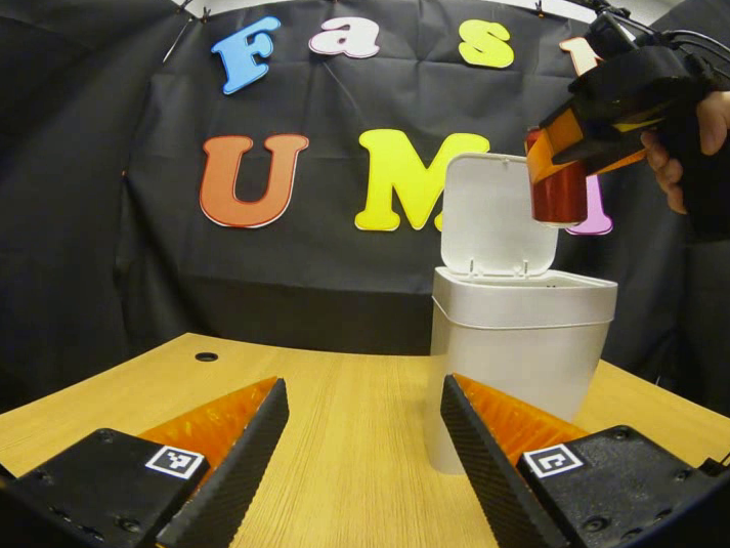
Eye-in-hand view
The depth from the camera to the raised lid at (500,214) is 41.8cm.
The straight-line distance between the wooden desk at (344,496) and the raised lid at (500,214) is 44.3cm.
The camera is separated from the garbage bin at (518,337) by 25.5cm.
